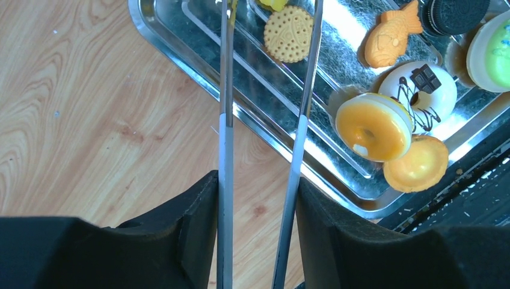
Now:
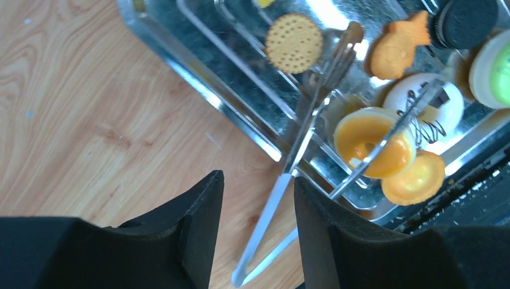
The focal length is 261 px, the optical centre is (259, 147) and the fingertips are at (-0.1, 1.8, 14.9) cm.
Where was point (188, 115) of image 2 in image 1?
[194, 110]
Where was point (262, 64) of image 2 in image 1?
[261, 59]
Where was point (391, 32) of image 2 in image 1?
[382, 22]
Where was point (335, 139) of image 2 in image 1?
[335, 129]
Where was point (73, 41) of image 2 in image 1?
[93, 47]
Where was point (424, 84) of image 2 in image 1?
[415, 70]
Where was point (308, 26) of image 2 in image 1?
[304, 17]
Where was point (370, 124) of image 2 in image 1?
[365, 110]
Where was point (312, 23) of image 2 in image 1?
[308, 15]
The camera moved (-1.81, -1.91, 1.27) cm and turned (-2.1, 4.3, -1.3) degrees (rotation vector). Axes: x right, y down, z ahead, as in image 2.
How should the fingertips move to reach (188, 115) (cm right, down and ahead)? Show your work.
In image 1: (194, 110)
Lens distortion: small
With the camera's turn undone = (194, 110) rotated by (2.1, -4.3, 1.3) degrees = (173, 98)
Parallax in y = 98 - 115 = -17 px
Pixels from centre = 98 - 147 = -49 px
Depth = (focal length · move down - pixels from centre · move ahead) / parallax = (261 · (-1.91) - (-49) · 1.27) / (-17) = (-498.51 - (-62.23)) / (-17) = -436.28 / (-17) = 25.7 cm
Right of the camera = (x - centre x) · depth / focal length = (188 - 259) · 25.7 / 261 = -7.0 cm
Down from the camera = (y - centre y) · depth / focal length = (115 - 147) · 25.7 / 261 = -3.2 cm
Offset = (right, down, depth) - fingertips = (-7.0, -3.2, 25.7) - (-0.1, 1.8, 14.9) = (-6.9, -5.0, 10.8) cm
Between the fingers? no
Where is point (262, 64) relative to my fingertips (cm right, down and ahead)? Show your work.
In image 1: (261, 59)
Lens distortion: small
With the camera's turn undone = (261, 59) rotated by (2.1, -4.3, 1.3) degrees = (243, 48)
Parallax in x = 243 - 262 = -19 px
Pixels from centre = 243 - 259 = -16 px
Depth = (focal length · move right - pixels from centre · move ahead) / parallax = (261 · (-1.81) - (-16) · 1.27) / (-19) = (-472.41 - (-20.32)) / (-19) = -452.09 / (-19) = 23.8 cm
Right of the camera = (x - centre x) · depth / focal length = (262 - 259) · 23.8 / 261 = 0.3 cm
Down from the camera = (y - centre y) · depth / focal length = (64 - 147) · 23.8 / 261 = -7.6 cm
Offset = (right, down, depth) - fingertips = (0.3, -7.6, 23.8) - (-0.1, 1.8, 14.9) = (0.4, -9.4, 8.9) cm
Between the fingers? no
